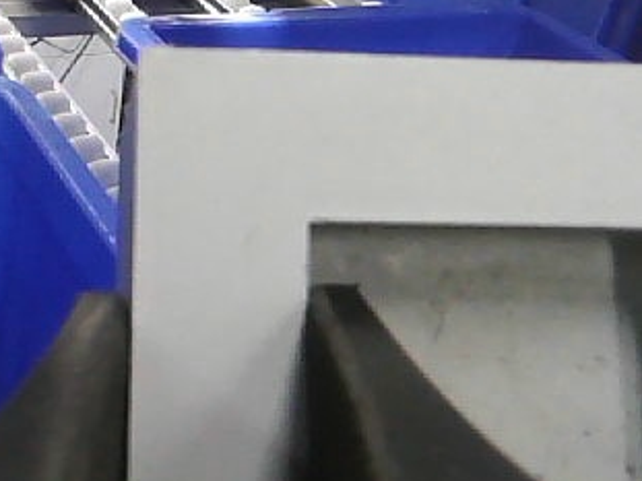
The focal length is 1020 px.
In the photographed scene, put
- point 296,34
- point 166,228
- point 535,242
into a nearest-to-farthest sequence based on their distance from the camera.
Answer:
point 166,228
point 535,242
point 296,34

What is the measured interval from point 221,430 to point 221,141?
0.104 ft

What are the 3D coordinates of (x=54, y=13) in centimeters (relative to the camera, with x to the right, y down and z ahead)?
(-27.4, -23.3, 100.8)

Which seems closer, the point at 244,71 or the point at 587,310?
the point at 244,71

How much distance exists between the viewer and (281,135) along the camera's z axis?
0.117m

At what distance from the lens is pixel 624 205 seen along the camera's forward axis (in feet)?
0.421

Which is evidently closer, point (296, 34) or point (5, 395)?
point (5, 395)

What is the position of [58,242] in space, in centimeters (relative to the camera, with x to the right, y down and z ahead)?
(-11.8, 0.2, 45.4)

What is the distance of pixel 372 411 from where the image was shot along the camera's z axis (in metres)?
0.092

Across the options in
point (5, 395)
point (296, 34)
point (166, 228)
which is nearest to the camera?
point (166, 228)

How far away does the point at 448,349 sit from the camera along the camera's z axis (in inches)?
5.24

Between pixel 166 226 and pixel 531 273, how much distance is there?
1.95 inches

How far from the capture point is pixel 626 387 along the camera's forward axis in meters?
0.139

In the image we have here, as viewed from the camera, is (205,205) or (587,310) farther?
(587,310)

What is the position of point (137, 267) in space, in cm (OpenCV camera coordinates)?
(-2.0, 0.3, 11.2)

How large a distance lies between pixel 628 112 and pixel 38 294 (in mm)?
393

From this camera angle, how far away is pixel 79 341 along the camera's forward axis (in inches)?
3.97

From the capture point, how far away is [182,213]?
0.114m

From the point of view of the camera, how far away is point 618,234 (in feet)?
0.441

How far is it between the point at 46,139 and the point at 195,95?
0.366 metres

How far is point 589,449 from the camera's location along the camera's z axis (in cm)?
13.7

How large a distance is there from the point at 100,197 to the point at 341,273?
329 millimetres
